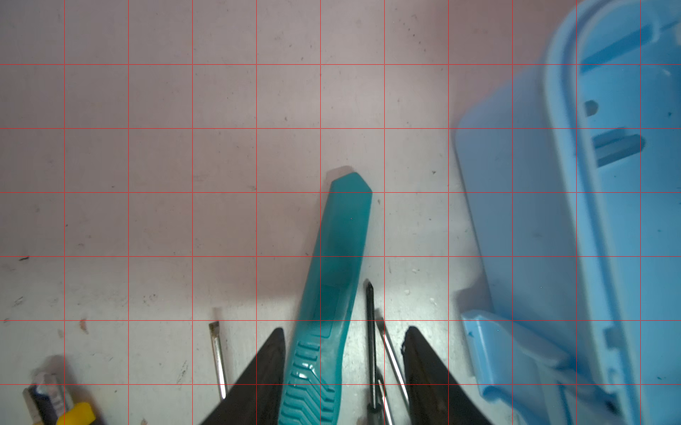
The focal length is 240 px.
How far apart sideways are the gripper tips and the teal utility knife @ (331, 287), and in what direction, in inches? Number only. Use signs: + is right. -0.2
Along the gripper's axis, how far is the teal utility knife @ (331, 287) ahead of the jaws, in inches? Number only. 1.3
